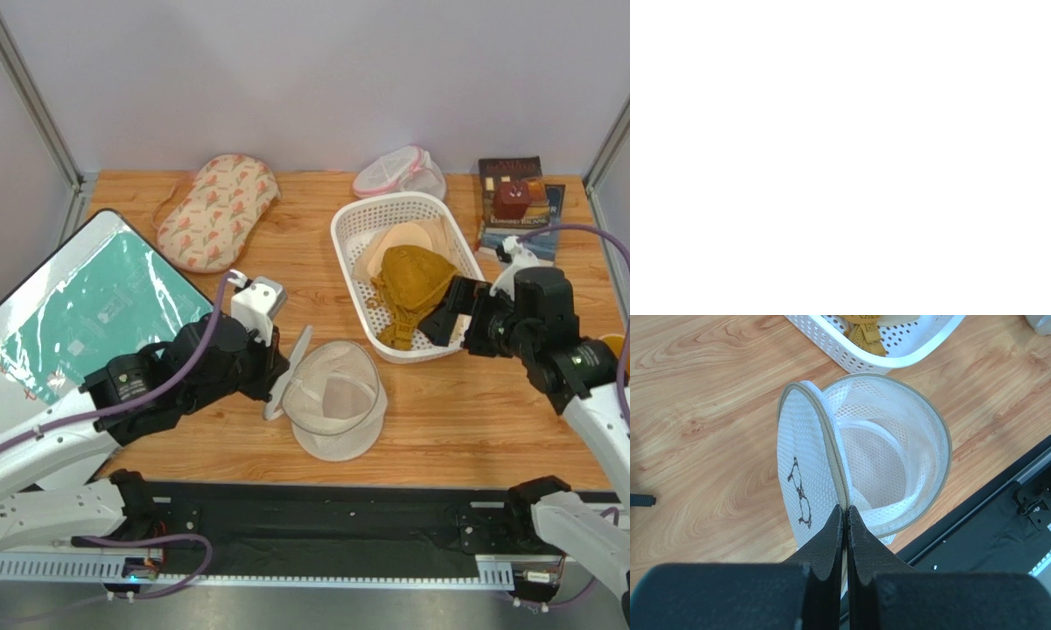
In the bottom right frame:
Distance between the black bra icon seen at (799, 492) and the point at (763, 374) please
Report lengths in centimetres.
25.6 centimetres
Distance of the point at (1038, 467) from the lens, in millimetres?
442 millimetres
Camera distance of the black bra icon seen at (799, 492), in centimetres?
18.2 centimetres
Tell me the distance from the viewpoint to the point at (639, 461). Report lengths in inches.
13.1 inches
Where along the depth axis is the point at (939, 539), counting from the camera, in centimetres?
39.6 centimetres
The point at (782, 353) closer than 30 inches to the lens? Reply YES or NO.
YES
